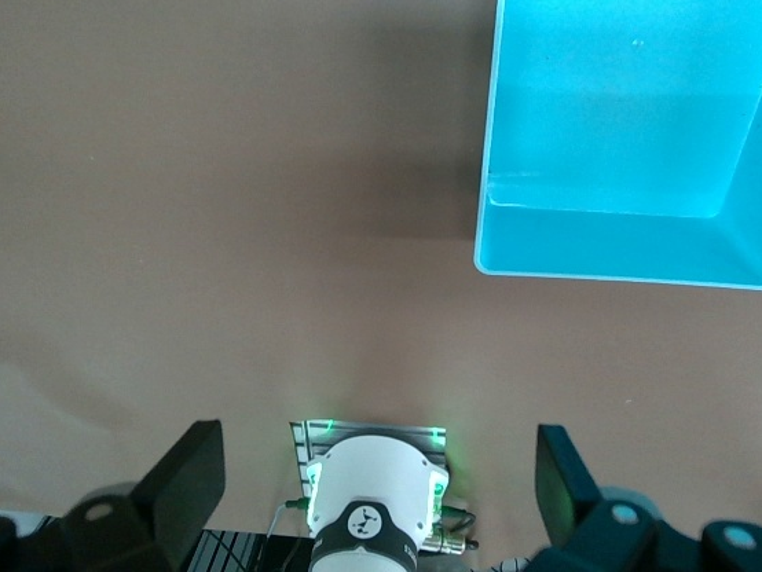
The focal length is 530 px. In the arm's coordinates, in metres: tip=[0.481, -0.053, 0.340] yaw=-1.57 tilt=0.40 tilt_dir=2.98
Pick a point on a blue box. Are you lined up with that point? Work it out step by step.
Blue box: pixel (671, 112)
Where the gripper would land: (428, 121)
Gap right in the picture ≈ 0.202 m
Gap up in the picture ≈ 0.011 m
Picture right, in the arm's axes = (cos(yaw), sin(yaw)) = (cos(-1.57), sin(-1.57)) = (0.001, -1.000)
Picture up, in the arm's axes = (-sin(yaw), cos(yaw)) = (1.000, 0.001)
Move = gap right · picture right + gap up · picture up = 0.202 · (0.001, -1.000) + 0.011 · (1.000, 0.001) = (0.011, -0.202) m
New position = tip + move = (0.481, -0.053) + (0.011, -0.202) = (0.492, -0.255) m
Distance to move = √(0.011² + (-0.202)²) = 0.202 m
Lined up (within 0.02 m)? 0.202 ≥ 0.02, so no
